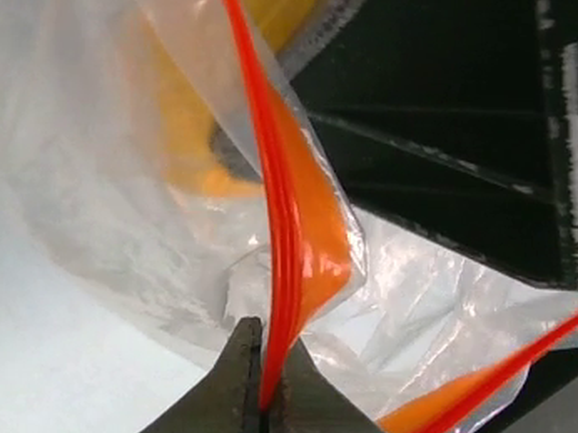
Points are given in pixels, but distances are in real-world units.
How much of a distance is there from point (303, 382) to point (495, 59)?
0.058 meters

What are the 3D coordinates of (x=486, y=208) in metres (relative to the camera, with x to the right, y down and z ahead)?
(0.036, -0.002, 0.123)

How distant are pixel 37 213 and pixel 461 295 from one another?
0.547 ft

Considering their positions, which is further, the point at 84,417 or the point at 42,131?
the point at 84,417

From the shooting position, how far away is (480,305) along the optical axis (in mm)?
275

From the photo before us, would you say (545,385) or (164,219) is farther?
(545,385)

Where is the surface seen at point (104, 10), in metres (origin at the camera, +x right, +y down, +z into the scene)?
(-0.047, -0.052, 0.169)

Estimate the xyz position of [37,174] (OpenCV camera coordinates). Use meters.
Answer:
(-0.069, -0.012, 0.180)

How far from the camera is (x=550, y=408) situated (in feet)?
1.175

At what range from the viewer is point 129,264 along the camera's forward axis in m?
0.197

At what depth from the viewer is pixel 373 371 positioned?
263mm

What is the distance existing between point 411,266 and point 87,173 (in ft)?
0.411

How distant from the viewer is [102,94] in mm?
176

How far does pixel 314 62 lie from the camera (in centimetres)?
12.4

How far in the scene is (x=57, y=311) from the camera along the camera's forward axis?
20.0 centimetres

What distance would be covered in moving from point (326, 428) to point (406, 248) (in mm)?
164

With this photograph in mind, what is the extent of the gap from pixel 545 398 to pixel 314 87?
0.289m

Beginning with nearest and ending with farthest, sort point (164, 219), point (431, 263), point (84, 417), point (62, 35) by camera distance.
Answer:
point (62, 35)
point (164, 219)
point (84, 417)
point (431, 263)

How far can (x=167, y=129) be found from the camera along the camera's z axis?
0.587 feet

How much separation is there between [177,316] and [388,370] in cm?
9.9

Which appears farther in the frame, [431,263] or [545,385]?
[545,385]

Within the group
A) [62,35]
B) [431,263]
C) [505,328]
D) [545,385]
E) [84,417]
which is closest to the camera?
[62,35]

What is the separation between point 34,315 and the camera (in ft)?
0.644
